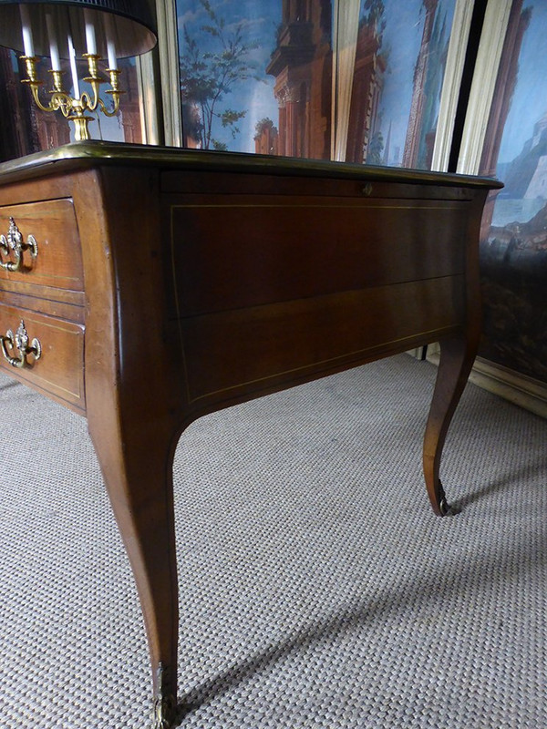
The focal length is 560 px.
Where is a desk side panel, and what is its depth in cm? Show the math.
Position in the image: (308, 283)
Edges: (171, 308), (464, 256)
Span in the image = √((464 − 171)² + (308 − 256)²) = 298 px
Real span ≈ 45.6 cm
Distance from the camera = focal length × real span / span in the image = 560 × 45.6 / 298 = 85.7 cm
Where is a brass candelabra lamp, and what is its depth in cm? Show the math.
Position in the image: (73, 102)
Edges: (22, 80), (118, 106)
Span in the image = √((118 − 22)² + (106 − 80)²) = 99 px
Real span ≈ 27.0 cm
Distance from the camera = focal length × real span / span in the image = 560 × 27.0 / 99 = 152.7 cm
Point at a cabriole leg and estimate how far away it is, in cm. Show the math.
Position in the image: (445, 411)
Edges: (436, 513), (458, 334)
Span in the image = √((458 − 436)² + (513 − 334)²) = 180 px
Real span ≈ 39.8 cm
Distance from the camera = focal length × real span / span in the image = 560 × 39.8 / 180 = 123.8 cm
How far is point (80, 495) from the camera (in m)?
1.392
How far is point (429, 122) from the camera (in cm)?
212.4
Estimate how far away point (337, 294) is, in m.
0.909
